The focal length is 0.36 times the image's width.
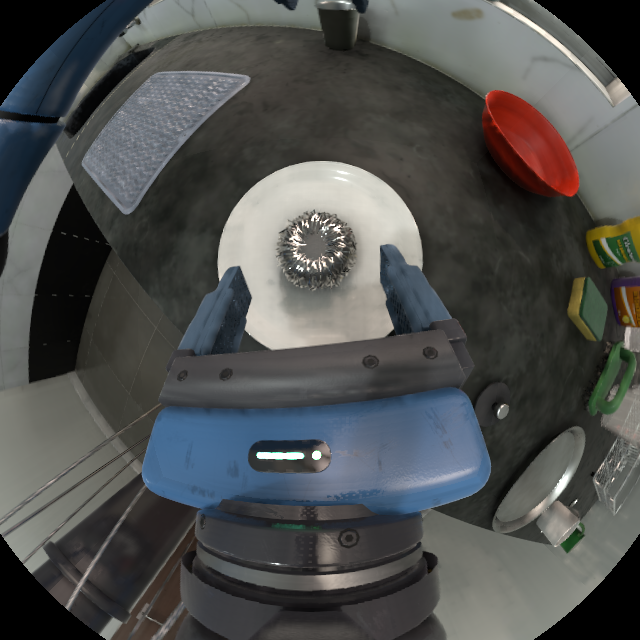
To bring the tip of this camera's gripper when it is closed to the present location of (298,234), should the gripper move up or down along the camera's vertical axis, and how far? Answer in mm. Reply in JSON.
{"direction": "up", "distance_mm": 41}

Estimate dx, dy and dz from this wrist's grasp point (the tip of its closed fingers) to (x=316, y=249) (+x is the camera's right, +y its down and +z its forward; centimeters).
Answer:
(0.3, -2.7, 3.7)

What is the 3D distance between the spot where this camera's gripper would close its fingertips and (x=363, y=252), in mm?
87

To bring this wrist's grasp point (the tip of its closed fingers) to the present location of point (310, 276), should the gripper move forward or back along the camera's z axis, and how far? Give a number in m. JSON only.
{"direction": "forward", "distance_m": 0.036}

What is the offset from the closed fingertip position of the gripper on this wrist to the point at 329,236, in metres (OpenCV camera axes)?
(0.014, -0.037, 0.032)

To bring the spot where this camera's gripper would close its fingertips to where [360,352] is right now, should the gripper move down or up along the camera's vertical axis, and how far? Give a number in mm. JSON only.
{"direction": "down", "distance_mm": 41}

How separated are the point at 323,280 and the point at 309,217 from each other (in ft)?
0.184

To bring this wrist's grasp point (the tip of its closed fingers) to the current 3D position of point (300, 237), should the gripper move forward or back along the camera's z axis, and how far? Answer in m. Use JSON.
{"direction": "forward", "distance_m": 0.037}

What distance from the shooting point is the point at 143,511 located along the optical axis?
23.8cm

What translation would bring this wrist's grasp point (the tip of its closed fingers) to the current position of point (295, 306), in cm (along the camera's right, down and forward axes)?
(-1.8, 1.9, 7.1)

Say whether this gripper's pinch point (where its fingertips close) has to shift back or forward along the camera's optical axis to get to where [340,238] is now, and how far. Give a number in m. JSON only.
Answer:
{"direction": "forward", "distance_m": 0.031}

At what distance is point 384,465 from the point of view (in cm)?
4.1

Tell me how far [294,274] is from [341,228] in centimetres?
5.7

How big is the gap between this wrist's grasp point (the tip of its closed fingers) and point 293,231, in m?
0.058

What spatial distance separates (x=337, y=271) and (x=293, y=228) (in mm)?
52

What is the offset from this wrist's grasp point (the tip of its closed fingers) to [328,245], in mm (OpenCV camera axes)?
(13, -30, 35)

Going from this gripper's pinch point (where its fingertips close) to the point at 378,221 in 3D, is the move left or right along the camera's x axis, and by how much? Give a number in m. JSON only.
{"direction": "right", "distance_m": 0.063}

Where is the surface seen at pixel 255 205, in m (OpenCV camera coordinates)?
(-0.066, -0.118, 0.213)

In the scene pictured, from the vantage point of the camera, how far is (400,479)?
1.48 inches

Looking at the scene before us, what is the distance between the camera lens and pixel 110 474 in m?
0.912
